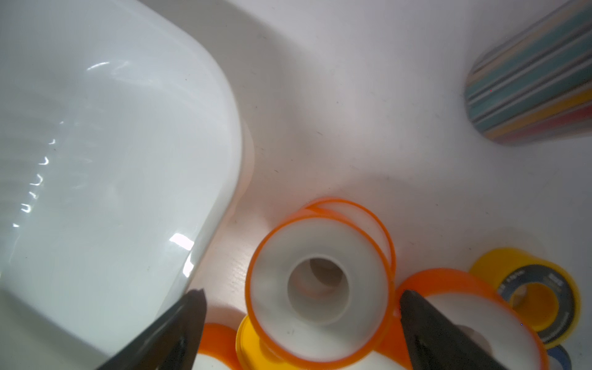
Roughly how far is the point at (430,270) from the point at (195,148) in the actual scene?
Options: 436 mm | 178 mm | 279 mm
178 mm
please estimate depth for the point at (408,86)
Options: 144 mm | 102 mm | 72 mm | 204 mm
144 mm
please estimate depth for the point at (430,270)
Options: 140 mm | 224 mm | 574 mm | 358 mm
140 mm
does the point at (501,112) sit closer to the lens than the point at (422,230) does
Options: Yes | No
Yes
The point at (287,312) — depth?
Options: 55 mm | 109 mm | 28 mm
109 mm
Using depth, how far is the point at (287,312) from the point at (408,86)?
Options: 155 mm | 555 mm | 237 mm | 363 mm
155 mm
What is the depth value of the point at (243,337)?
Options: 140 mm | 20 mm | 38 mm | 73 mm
140 mm
